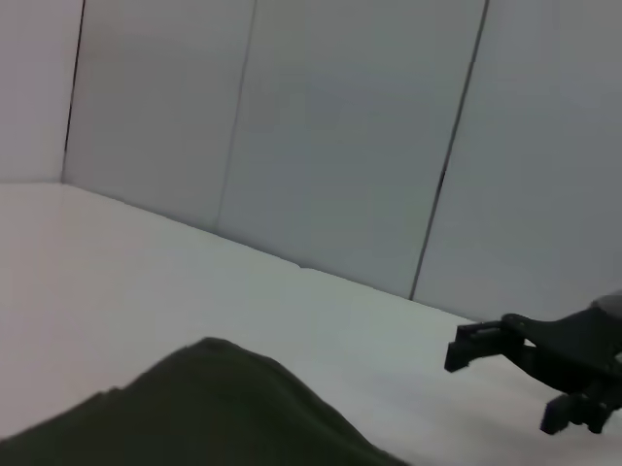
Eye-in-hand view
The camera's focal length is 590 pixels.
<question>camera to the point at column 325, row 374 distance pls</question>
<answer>Approx. 56.3 cm</answer>
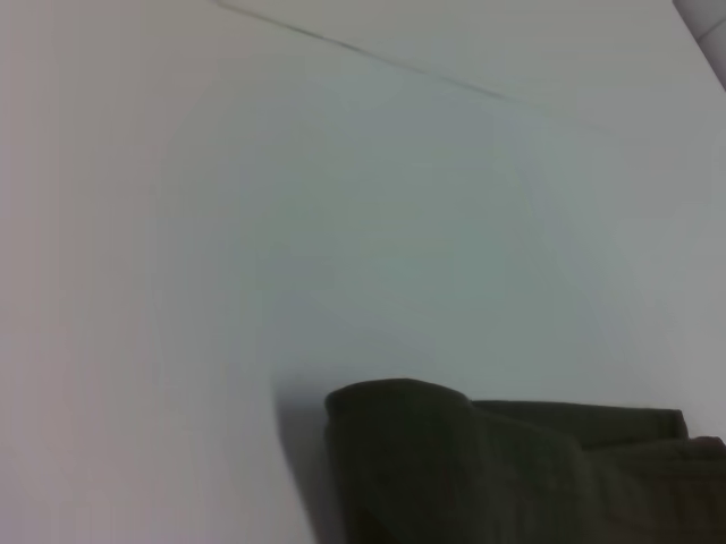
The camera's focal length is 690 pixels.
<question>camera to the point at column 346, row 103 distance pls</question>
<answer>Approx. 31.4 cm</answer>
